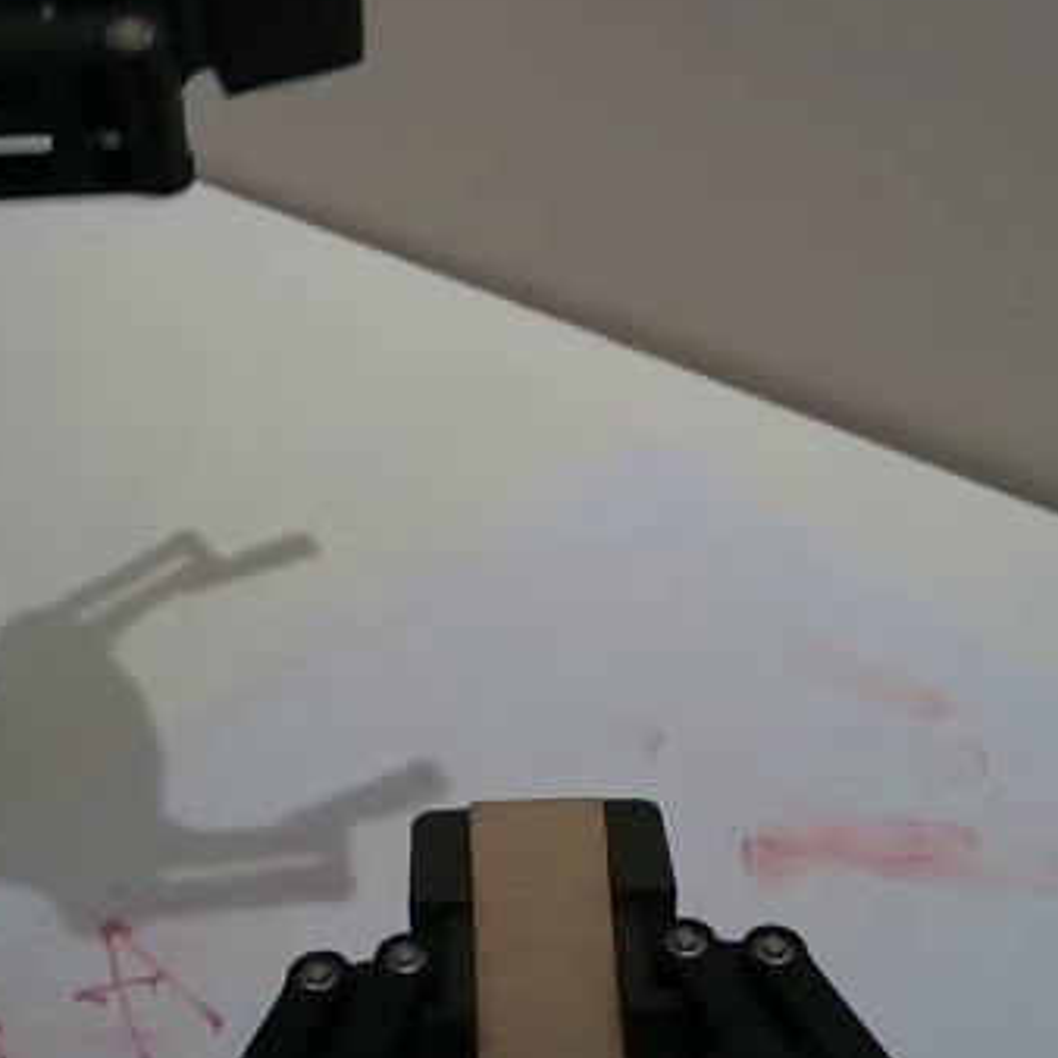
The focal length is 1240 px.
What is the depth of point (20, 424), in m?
0.39
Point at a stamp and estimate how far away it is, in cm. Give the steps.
Pixel: (543, 956)
Opposite edges: (478, 951), (615, 945)
Apparent size = √((615 - 478)² + (951 - 945)²) = 137 px
Real size ≈ 1.6 cm
Distance = focal length × real size / apparent size = 1240 × 1.6 / 137 = 14.5 cm
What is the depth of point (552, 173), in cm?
42.9
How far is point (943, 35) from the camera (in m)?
0.32
